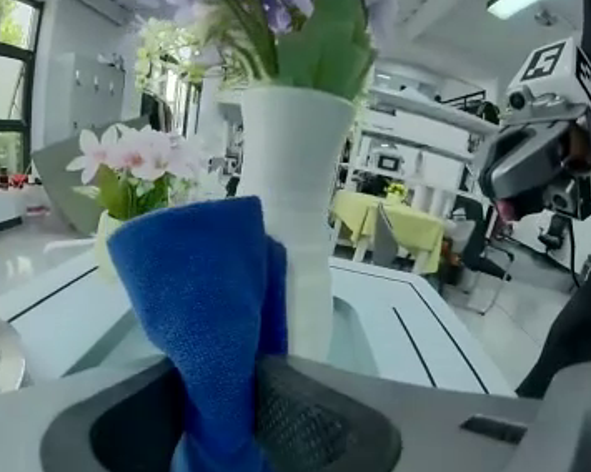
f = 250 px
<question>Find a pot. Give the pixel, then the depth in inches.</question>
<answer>(293, 208), 4.7 inches</answer>
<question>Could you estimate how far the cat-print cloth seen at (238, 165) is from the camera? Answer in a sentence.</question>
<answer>I don't see the cat-print cloth anywhere in the frame.</answer>
